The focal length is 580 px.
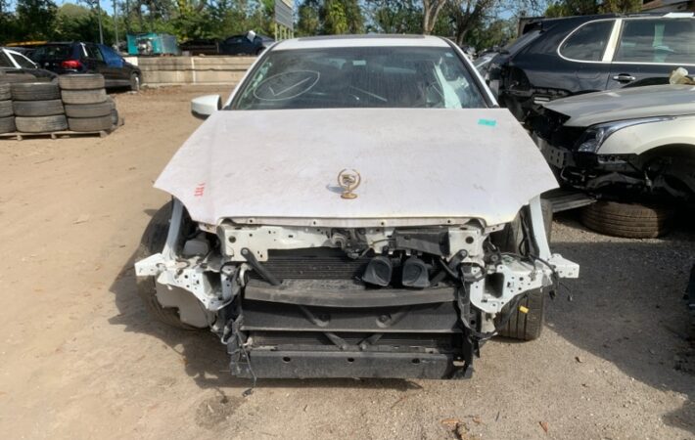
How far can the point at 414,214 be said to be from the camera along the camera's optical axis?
261cm

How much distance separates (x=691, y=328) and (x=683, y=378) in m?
0.60

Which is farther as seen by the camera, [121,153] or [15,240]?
[121,153]

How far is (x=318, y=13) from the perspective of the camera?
4216 centimetres

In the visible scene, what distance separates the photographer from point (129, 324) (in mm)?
3811

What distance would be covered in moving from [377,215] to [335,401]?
1074 millimetres

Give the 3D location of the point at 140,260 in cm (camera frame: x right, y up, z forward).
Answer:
(-112, -22, 317)

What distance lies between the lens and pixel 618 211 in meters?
5.25

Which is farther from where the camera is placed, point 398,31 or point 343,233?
point 398,31

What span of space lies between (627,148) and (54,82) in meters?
8.99

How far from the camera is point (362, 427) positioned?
2.83m

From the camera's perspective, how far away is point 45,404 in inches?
119

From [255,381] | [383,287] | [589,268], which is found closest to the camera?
[383,287]

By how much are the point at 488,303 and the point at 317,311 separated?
81 cm

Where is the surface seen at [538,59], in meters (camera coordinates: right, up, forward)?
(2.34, 1.97, 7.14)

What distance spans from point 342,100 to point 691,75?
4380mm

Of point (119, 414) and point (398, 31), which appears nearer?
point (119, 414)

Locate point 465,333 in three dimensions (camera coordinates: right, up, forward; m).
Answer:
(0.55, -0.54, 2.75)

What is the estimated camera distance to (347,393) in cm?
311

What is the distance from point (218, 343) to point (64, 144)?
7596 millimetres

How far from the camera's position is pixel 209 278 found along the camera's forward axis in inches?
113

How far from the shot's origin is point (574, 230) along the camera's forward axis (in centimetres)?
554

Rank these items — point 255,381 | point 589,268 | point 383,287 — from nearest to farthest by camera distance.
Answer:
point 383,287 → point 255,381 → point 589,268
